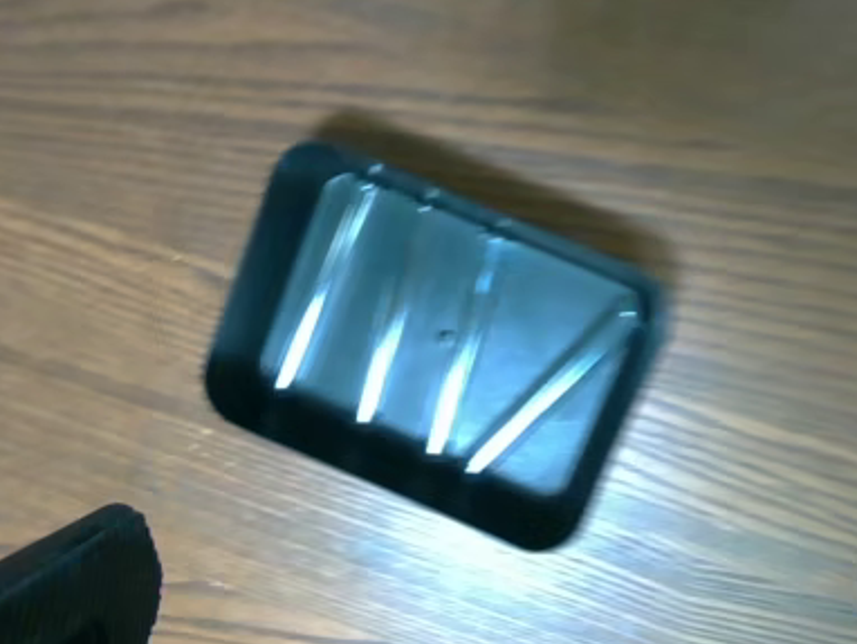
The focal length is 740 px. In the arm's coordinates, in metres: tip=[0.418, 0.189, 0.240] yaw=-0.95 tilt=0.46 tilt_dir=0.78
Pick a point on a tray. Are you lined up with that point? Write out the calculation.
Tray: pixel (265, 322)
Spot straight below the gripper: (553, 369)
Gap right in the image: about -0.136 m
Gap up in the image: about 0.019 m
Image right, in the arm's axes = (cos(yaw), sin(yaw)) = (cos(-0.95), sin(-0.95)) = (0.582, -0.813)
Image up, in the arm's axes = (-sin(yaw), cos(yaw)) = (0.813, 0.582)
Move = gap right * image right + gap up * image up = -0.136 * (0.582, -0.813) + 0.019 * (0.813, 0.582) = (-0.064, 0.122) m
Target = tip + move = (0.418, 0.189) + (-0.064, 0.122) = (0.354, 0.311) m
Length of the move = sqrt((-0.064)^2 + 0.122^2) = 0.138 m
Lined up (within 0.02 m)? 0.138 >= 0.02, so no
